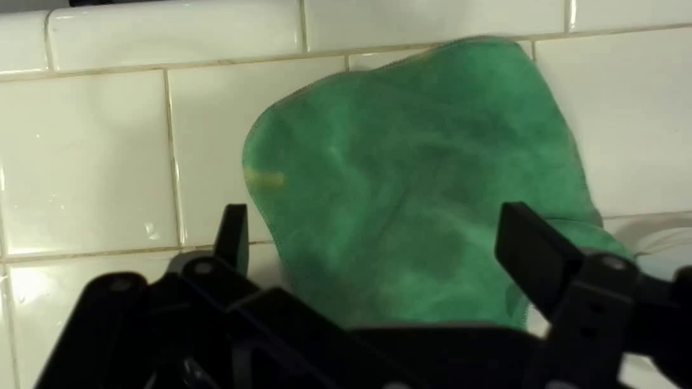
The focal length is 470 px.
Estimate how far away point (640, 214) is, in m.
0.285
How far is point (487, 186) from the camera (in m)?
0.285
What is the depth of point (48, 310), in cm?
29.9
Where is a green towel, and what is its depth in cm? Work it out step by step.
Pixel: (390, 154)
Edge pixels: (282, 266), (571, 135)
Size in the image = √((571 - 282)² + (266 - 135)²) = 317 px
Physical size ≈ 19.2 cm
Distance = focal length · physical size / size in the image = 470 · 19.2 / 317 = 28.5 cm
